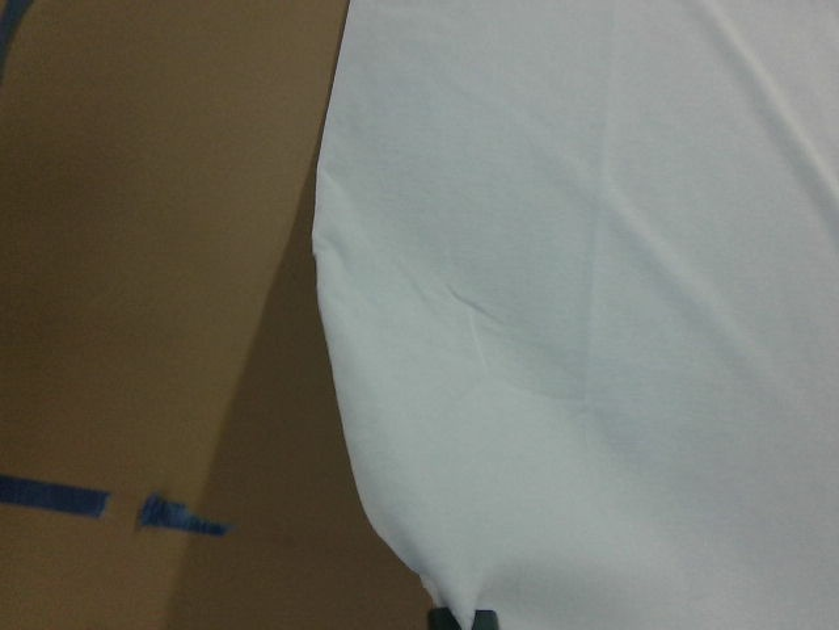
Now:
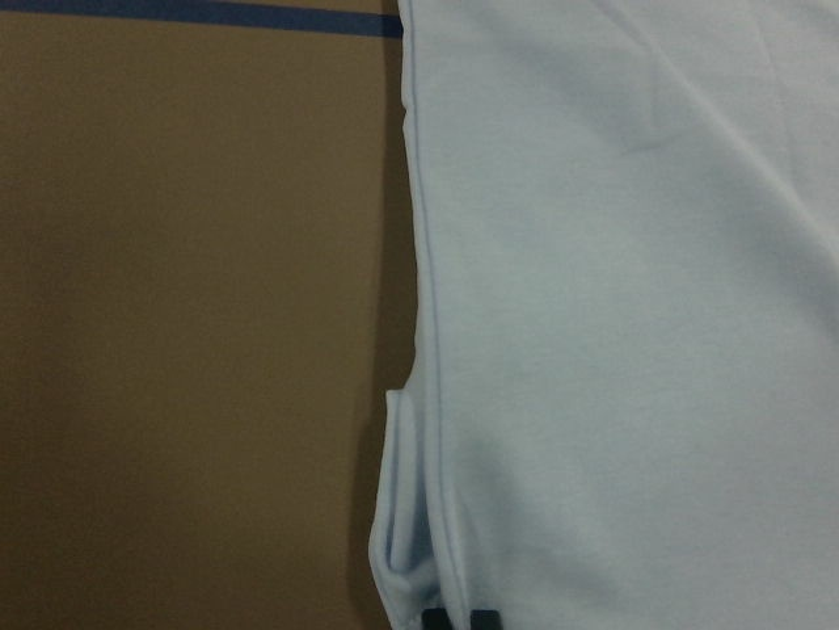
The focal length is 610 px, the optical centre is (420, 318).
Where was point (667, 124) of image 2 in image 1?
out of view
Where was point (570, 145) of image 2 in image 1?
out of view
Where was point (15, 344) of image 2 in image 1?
out of view
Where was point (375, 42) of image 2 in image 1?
out of view
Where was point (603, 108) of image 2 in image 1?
out of view
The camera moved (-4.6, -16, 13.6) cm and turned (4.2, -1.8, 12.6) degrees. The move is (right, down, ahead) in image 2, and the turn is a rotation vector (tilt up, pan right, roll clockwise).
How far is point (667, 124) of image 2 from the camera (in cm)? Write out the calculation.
Same point in image 1: out of view, so can't triangulate
Depth by eye ~ 22.3 cm
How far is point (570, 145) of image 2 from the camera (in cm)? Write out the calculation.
Same point in image 1: out of view, so can't triangulate
Depth by eye ~ 21.5 cm
